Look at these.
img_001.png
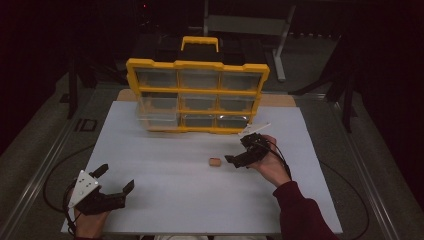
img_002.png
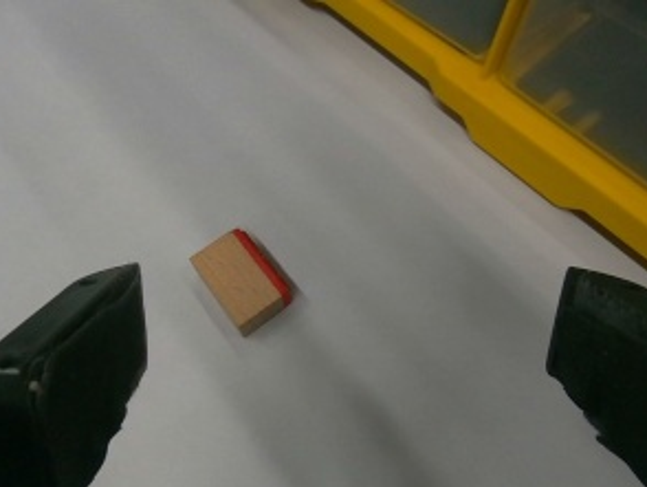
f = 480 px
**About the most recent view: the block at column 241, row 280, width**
26 mm

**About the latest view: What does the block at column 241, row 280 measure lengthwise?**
37 mm

